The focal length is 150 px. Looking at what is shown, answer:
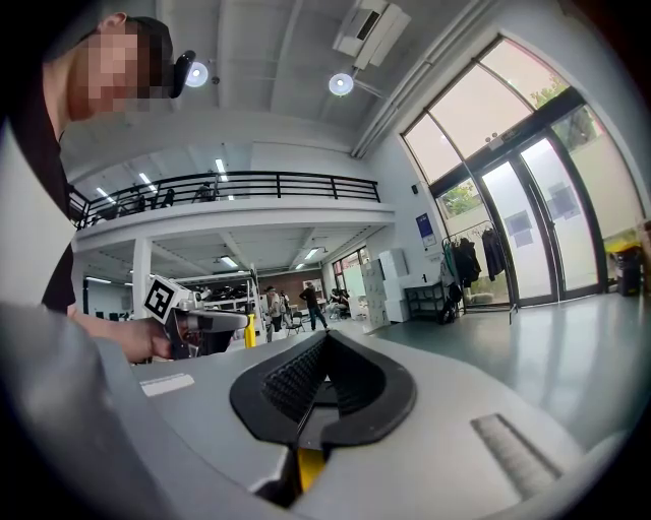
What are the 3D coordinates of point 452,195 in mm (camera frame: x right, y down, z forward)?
(2481, -1206, 2482)

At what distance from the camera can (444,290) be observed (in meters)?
2.550

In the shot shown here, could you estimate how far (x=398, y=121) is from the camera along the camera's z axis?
2.955 m

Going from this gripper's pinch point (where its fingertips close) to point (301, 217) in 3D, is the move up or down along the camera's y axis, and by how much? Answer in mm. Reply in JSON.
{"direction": "up", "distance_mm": 765}

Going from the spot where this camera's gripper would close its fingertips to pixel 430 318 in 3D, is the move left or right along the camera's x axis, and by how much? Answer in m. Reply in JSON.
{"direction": "right", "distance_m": 2.153}

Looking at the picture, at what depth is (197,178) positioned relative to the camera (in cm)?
241.1

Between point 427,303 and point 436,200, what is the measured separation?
220.5 centimetres

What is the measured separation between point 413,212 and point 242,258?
4.917m

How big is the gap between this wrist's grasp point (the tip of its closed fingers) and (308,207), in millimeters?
2948

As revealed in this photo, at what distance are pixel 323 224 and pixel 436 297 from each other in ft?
8.934

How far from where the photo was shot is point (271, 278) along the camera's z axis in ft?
18.324

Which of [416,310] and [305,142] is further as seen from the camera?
[305,142]

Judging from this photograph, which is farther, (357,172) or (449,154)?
(357,172)

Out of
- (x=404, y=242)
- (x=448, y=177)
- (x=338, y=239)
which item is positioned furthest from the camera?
(x=338, y=239)

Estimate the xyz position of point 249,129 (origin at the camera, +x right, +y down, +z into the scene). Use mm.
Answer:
(-2195, -3514, 3282)

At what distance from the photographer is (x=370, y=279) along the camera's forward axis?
159.90 inches

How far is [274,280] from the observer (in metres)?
5.619

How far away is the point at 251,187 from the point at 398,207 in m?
3.378

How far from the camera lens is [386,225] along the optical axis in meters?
3.964

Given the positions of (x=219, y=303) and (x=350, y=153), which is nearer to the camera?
(x=219, y=303)

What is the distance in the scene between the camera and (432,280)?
2800mm

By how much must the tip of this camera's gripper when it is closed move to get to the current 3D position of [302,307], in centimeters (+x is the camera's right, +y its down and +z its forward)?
(-96.8, 190.0, 545.4)

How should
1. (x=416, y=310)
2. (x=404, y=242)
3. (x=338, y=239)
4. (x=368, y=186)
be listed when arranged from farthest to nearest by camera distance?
(x=338, y=239) → (x=368, y=186) → (x=404, y=242) → (x=416, y=310)

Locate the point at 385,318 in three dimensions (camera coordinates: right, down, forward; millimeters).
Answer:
(1420, 1591, 3585)

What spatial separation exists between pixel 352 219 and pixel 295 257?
113.63 inches

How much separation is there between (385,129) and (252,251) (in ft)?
17.172

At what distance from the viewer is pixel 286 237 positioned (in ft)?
13.243
